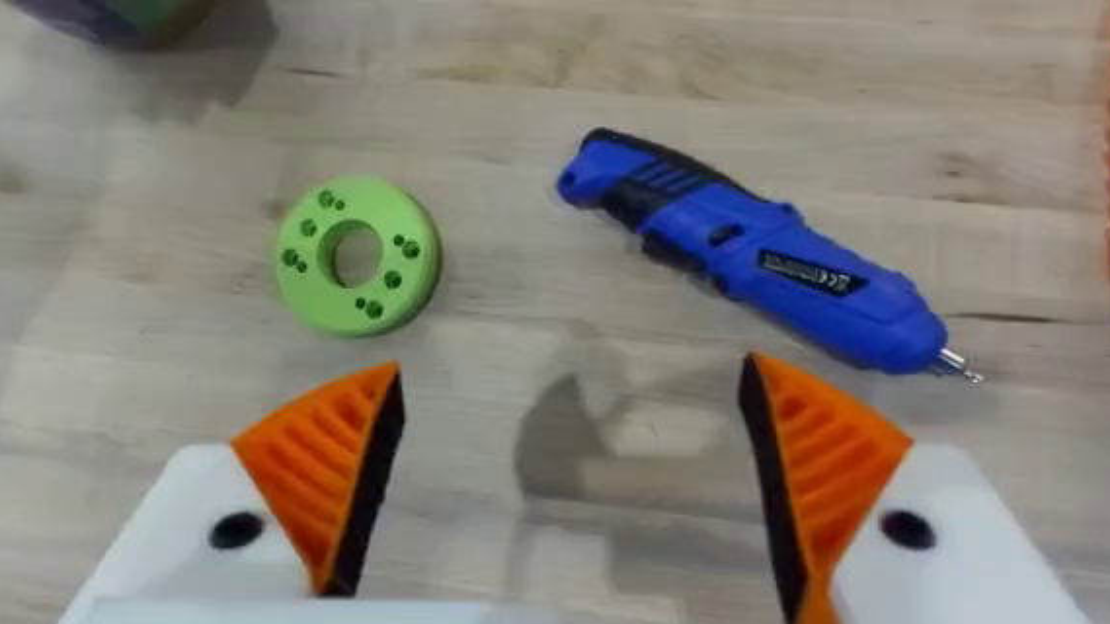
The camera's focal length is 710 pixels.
Query: How much is the width of the screwdriver (m)?
Result: Approximately 0.05 meters
Query: Now determine: the screwdriver or the green disc, which is farther from the camera?
Result: The green disc
Query: Quick question, how long is the screwdriver (m)?
Result: Approximately 0.23 meters
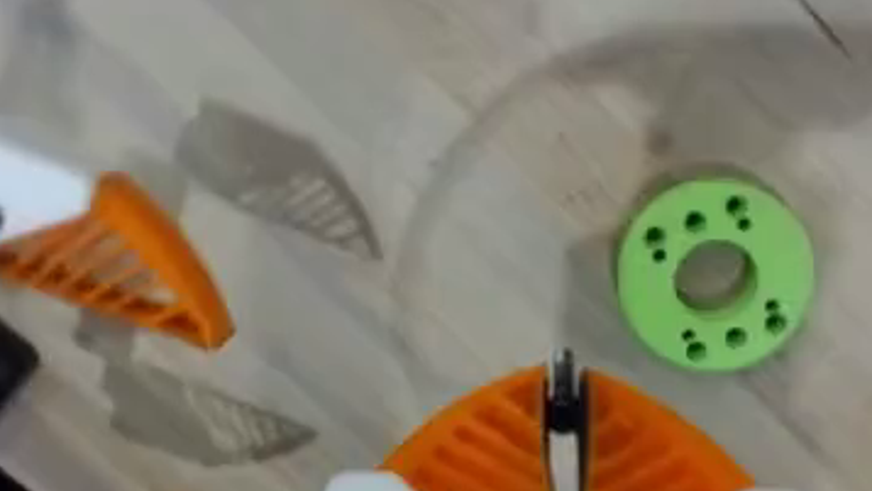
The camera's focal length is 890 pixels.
Query: How much is the width of the green round disc (m)?
Result: Approximately 0.09 meters
Query: Now determine: the thin dark screw or the green round disc, which is farther from the camera?
Result: The green round disc
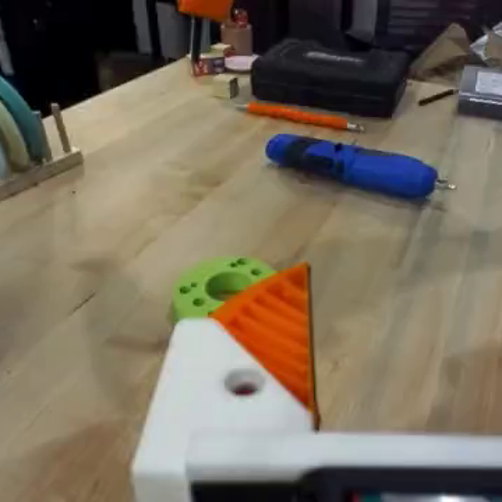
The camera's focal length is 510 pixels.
Query: How much is the width of the blue screwdriver (m)?
Result: Approximately 0.05 meters
